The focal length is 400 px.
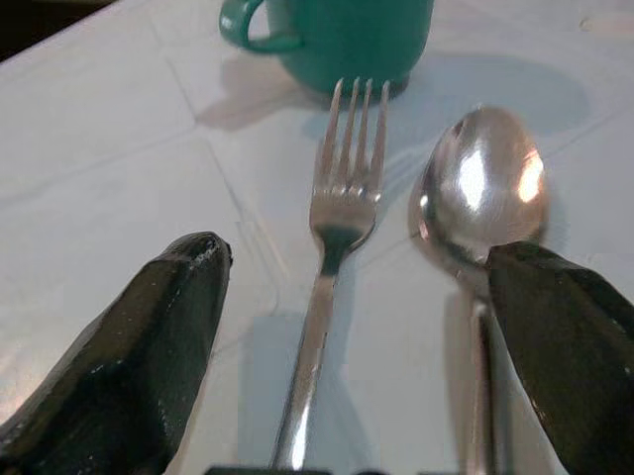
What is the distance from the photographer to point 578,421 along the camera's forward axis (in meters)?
0.07

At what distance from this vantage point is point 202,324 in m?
0.08

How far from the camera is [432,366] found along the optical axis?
0.11 m

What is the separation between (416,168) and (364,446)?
10.2cm

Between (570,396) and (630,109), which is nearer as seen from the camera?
(570,396)

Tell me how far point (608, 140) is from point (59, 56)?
284 millimetres

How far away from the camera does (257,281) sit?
12.8cm

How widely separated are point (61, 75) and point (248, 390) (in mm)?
208

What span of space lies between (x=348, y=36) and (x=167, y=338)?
0.14 m

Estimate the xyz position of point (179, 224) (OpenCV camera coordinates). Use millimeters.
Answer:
(-49, -3, 145)

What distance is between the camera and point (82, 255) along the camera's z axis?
13.8 cm

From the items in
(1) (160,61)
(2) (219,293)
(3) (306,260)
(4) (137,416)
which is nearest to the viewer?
(4) (137,416)

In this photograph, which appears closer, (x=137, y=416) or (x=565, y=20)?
(x=137, y=416)

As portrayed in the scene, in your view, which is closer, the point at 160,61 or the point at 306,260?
the point at 306,260

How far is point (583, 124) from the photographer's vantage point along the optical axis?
17.1cm

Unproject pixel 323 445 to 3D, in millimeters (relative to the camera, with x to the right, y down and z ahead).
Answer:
(2, 51, 96)

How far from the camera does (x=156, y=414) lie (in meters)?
0.06

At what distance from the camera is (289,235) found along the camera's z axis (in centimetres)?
14.1

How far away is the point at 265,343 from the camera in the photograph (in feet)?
0.36

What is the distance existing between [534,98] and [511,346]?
5.55 inches

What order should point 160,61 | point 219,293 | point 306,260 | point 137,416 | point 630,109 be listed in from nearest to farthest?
1. point 137,416
2. point 219,293
3. point 306,260
4. point 630,109
5. point 160,61

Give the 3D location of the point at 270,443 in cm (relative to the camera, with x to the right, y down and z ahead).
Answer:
(-1.1, 5.0, 9.5)
